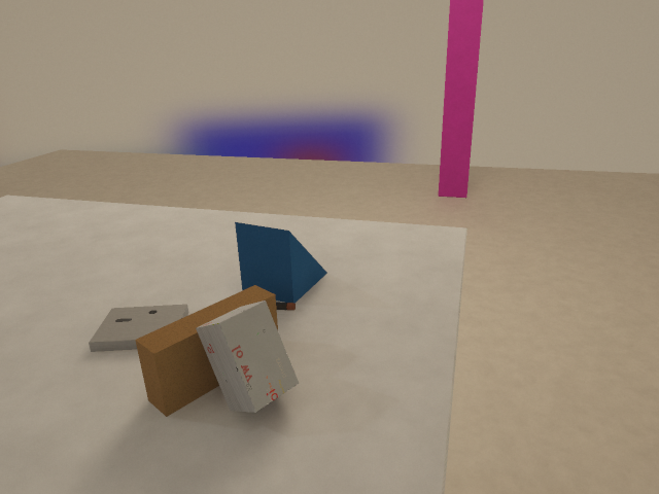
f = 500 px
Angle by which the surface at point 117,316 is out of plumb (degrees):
87
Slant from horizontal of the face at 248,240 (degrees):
90
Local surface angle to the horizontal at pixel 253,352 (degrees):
62
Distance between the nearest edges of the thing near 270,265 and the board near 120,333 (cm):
7.6
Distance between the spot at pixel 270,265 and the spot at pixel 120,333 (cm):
18.8
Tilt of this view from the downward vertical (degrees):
67
